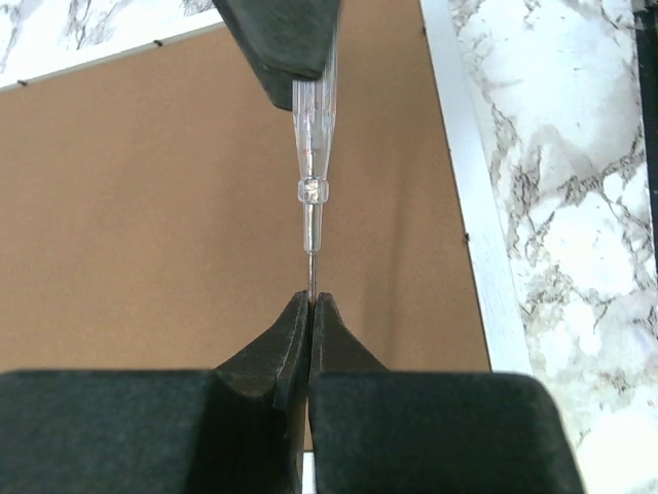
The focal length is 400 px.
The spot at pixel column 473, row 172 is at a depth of twenty-two centimetres.
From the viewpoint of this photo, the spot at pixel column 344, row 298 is twenty-two centimetres away.
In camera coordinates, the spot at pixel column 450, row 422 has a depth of three centimetres.
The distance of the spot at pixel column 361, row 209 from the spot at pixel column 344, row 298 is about five centimetres.
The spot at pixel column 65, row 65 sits thirty-five centimetres from the camera.
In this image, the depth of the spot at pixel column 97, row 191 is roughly thirty centimetres.
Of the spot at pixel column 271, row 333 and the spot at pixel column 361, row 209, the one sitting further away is the spot at pixel column 361, row 209.
